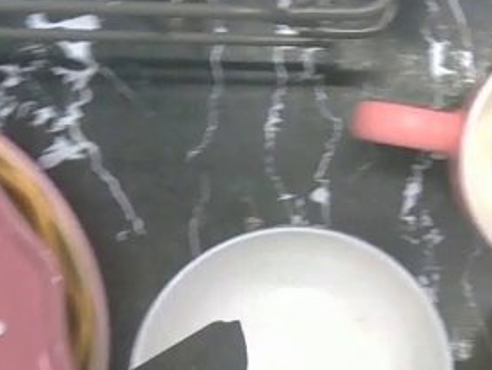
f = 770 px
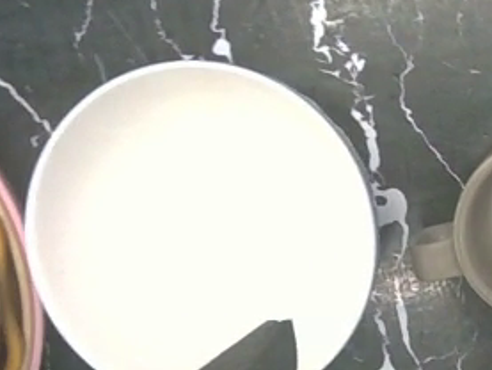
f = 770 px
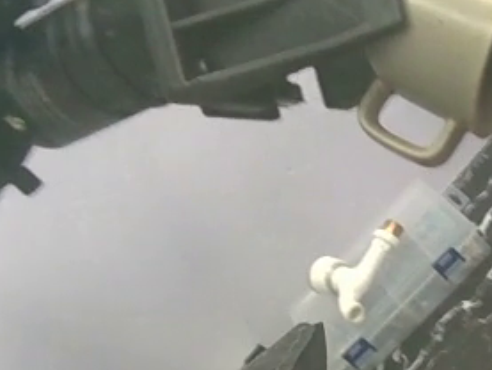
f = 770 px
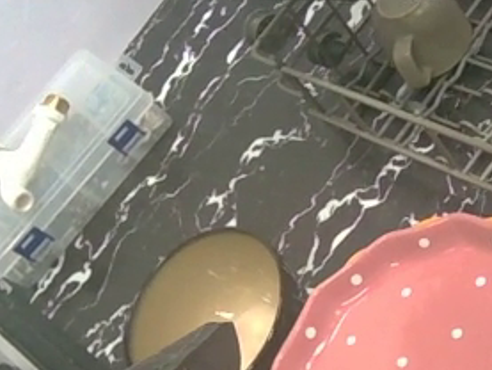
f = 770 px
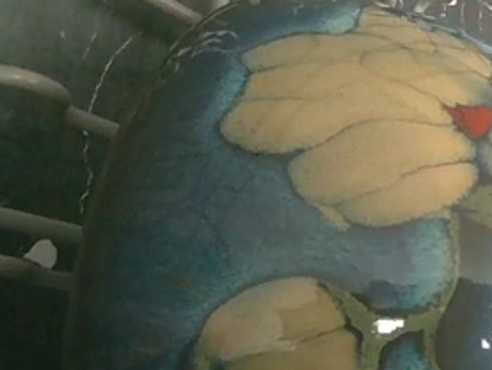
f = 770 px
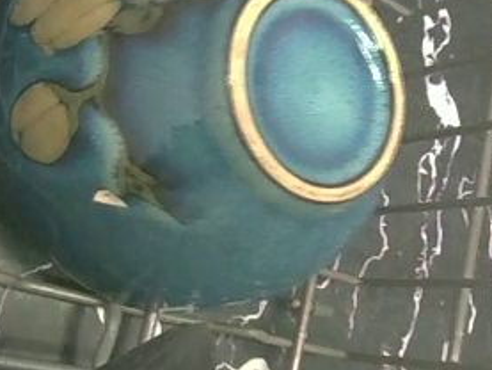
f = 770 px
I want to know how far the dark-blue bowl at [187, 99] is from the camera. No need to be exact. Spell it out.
One hundred ninety-one millimetres.
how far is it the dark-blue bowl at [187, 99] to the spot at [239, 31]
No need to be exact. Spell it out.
Twenty millimetres.
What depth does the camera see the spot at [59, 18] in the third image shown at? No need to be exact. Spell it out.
Three hundred forty-nine millimetres.
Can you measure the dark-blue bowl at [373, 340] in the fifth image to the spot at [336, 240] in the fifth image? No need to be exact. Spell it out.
Twelve millimetres.
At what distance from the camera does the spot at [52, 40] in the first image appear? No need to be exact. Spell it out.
Three hundred fifty-seven millimetres.
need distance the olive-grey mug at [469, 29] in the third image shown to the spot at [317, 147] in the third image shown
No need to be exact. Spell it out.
Six hundred eleven millimetres.
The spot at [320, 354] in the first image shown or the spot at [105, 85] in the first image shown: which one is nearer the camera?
The spot at [320, 354] in the first image shown.
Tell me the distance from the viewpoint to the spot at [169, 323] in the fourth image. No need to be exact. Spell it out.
Five hundred thirty-four millimetres.
